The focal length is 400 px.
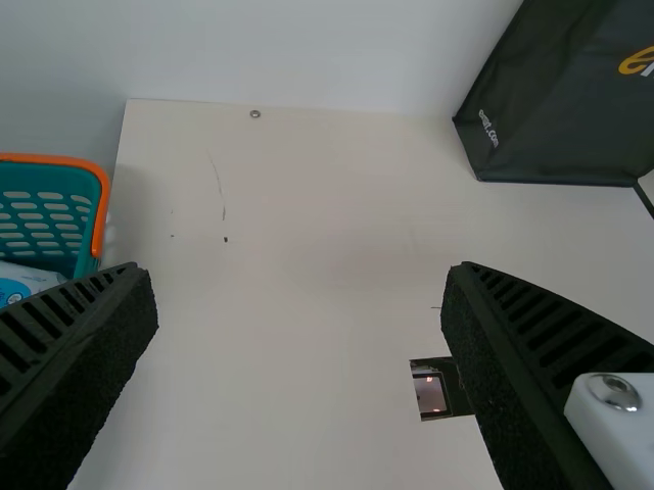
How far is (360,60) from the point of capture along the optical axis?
20.73 inches

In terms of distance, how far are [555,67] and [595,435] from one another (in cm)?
49.1

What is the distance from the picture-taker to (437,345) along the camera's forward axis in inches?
16.99

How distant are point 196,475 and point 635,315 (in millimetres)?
538

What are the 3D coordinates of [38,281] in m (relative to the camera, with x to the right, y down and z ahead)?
(-0.354, 0.052, 0.484)

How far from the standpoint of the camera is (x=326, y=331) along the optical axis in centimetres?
41.6

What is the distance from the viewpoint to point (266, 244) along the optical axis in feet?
1.491

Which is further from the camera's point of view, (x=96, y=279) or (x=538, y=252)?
(x=538, y=252)

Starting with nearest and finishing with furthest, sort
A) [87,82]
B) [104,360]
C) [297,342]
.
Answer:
1. [104,360]
2. [297,342]
3. [87,82]

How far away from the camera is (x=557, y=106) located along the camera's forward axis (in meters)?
0.473

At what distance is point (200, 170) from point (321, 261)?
18.7 centimetres

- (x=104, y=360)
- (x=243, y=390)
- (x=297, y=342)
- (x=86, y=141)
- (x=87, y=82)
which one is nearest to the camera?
(x=104, y=360)

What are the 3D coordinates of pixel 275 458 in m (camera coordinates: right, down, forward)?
(-0.045, 0.193, 0.347)

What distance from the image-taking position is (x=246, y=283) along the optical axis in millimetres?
426

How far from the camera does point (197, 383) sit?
14.44 inches

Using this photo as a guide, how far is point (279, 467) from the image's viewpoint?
345 millimetres

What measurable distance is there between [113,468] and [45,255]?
0.329m

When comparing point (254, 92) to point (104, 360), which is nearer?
point (104, 360)

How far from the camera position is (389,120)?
60.2 cm

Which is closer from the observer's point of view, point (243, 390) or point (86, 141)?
point (243, 390)

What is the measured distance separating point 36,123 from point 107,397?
60.6 cm

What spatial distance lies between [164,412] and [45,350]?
12.27 inches

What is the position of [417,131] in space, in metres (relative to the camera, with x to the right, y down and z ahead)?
(0.137, -0.163, 0.601)
